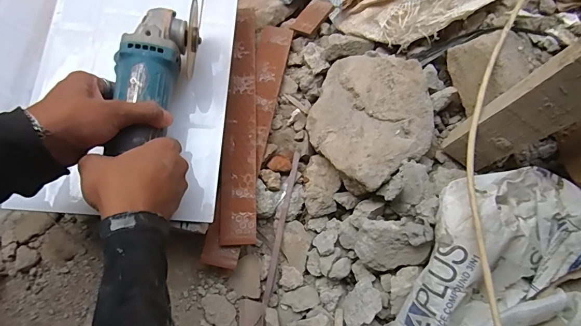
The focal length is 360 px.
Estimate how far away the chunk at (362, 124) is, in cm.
52.6
